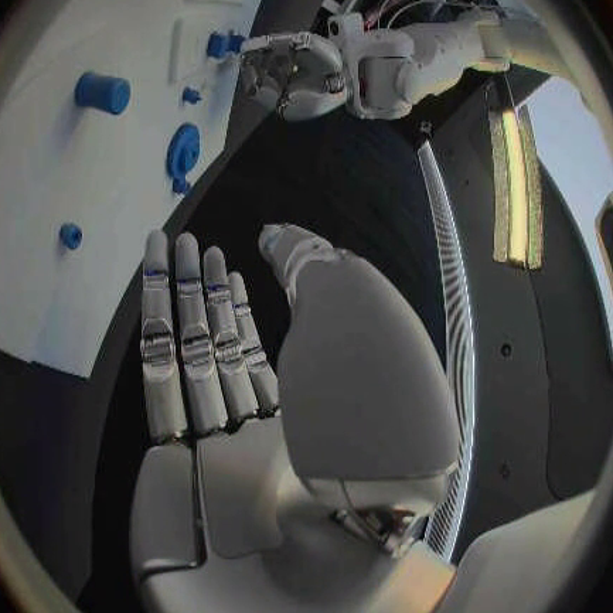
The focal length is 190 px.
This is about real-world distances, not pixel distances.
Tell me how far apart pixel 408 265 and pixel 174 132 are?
1702 mm

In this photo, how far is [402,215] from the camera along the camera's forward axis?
1.62 metres

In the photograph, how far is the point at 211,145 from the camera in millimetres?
258

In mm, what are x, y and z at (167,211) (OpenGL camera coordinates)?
(-198, 110, -215)

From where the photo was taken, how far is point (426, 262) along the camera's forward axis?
1.68 m

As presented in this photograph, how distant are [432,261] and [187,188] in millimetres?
2169

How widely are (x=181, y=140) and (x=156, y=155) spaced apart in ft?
0.12

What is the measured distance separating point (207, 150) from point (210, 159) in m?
0.03

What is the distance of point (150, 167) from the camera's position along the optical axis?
0.14 metres

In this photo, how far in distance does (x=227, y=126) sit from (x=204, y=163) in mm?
79

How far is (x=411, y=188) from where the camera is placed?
1.89 metres

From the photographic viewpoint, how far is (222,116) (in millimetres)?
242

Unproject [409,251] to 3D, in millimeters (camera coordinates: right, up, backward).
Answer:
(934, 393, -1550)

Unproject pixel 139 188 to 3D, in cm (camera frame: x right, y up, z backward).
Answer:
(-17.3, 10.0, -13.6)

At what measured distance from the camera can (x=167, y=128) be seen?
13.4 cm

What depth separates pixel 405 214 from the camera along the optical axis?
1.66 m

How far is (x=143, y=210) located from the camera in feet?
0.52
